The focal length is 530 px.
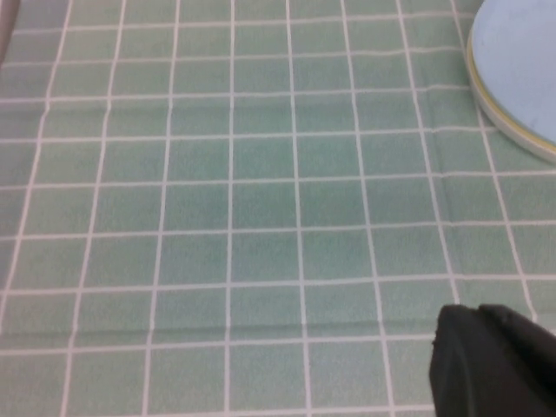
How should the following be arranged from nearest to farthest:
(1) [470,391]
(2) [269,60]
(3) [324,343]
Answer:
(1) [470,391] → (3) [324,343] → (2) [269,60]

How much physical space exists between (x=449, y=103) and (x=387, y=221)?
0.112m

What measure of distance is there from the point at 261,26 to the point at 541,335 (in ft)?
1.386

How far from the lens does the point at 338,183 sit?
38.6 cm

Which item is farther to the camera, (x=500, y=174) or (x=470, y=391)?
(x=500, y=174)

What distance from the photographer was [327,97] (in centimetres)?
42.5

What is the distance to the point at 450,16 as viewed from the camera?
1.473 ft

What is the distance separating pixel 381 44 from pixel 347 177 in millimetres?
132

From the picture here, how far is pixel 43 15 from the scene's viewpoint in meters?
0.492

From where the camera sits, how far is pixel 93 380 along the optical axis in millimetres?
335

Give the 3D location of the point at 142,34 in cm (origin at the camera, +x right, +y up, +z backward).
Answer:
(-12.2, 16.2, -47.8)

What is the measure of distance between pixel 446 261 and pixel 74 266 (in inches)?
10.11

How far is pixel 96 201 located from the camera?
1.332 feet

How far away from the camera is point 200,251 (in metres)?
0.378

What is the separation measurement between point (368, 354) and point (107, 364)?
0.542ft

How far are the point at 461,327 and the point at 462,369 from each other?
0.011 metres

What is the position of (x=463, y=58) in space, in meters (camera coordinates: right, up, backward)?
(0.147, 0.125, -0.426)

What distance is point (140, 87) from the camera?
0.451 metres

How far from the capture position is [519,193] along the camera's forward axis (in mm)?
367

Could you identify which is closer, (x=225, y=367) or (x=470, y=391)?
(x=470, y=391)

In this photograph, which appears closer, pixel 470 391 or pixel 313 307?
pixel 470 391

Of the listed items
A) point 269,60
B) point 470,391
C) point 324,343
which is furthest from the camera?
point 269,60

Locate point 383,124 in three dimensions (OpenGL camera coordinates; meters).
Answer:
(0.080, 0.069, -0.405)
